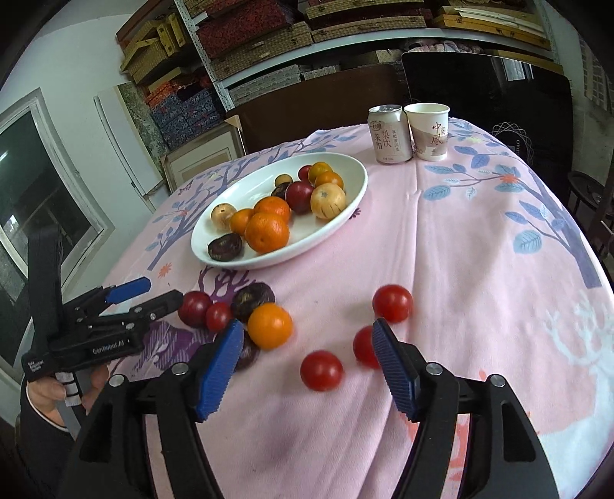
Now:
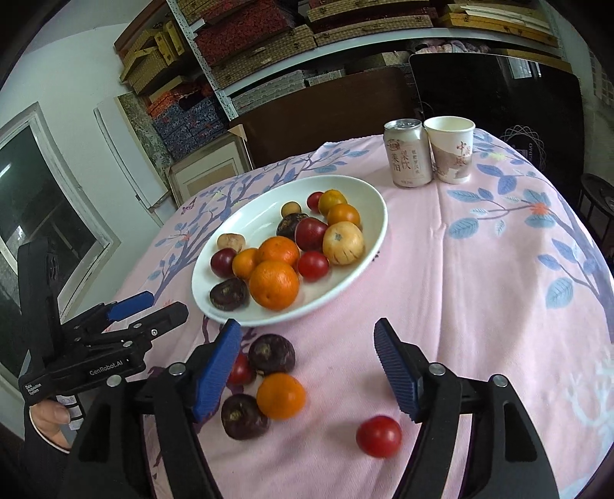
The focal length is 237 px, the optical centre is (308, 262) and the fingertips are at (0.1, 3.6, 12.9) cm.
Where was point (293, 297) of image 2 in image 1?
[283, 241]
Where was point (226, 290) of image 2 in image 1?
[223, 242]
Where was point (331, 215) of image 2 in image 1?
[318, 180]
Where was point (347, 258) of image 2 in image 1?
[332, 210]
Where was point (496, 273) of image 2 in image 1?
[467, 226]
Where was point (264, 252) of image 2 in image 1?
[259, 207]
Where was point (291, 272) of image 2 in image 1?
[282, 221]
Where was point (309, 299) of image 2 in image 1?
[297, 243]
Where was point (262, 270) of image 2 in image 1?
[257, 217]
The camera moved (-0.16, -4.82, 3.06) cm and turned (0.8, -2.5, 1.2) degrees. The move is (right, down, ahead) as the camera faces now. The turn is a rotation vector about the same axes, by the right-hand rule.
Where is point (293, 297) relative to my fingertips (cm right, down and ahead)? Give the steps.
Match in image 1: (283, 241)
Lens distortion: small
Corrected for the turn = (283, 241) rotated by (-0.8, 2.5, -1.2) degrees = (293, 245)
Disparity in y = 245 - 297 = -52 px
Pixels from centre = 245 - 262 = -17 px
Depth = (focal length * move down - pixels from centre * move ahead) / disparity = (237 * (-4.82) - (-17) * 3.06) / (-52) = (-1142.34 - (-52.02)) / (-52) = -1090.32 / (-52) = 21.0 cm
Right of the camera = (x - centre x) * depth / focal length = (293 - 308) * 21.0 / 237 = -1.3 cm
Down from the camera = (y - centre y) * depth / focal length = (297 - 262) * 21.0 / 237 = 3.1 cm
Offset = (right, down, depth) - fingertips = (-1.3, 3.1, 21.0) - (0.1, 3.6, 12.9) = (-1.4, -0.5, 8.1) cm
Between the fingers? no
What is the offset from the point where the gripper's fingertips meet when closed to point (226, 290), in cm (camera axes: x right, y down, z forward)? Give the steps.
Match in image 1: (223, 242)
Lens distortion: small
Corrected for the turn = (223, 242) rotated by (-0.8, 2.5, -1.2) degrees = (234, 247)
Disparity in y = 247 - 290 = -43 px
Pixels from centre = 247 - 262 = -15 px
Depth = (focal length * move down - pixels from centre * move ahead) / disparity = (237 * (-4.82) - (-15) * 3.06) / (-43) = (-1142.34 - (-45.9)) / (-43) = -1096.44 / (-43) = 25.5 cm
Right of the camera ≈ -9.2 cm
Down from the camera ≈ 3.2 cm
Offset = (right, down, depth) - fingertips = (-9.2, 3.2, 25.5) - (0.1, 3.6, 12.9) = (-9.3, -0.4, 12.6) cm
Between the fingers? no
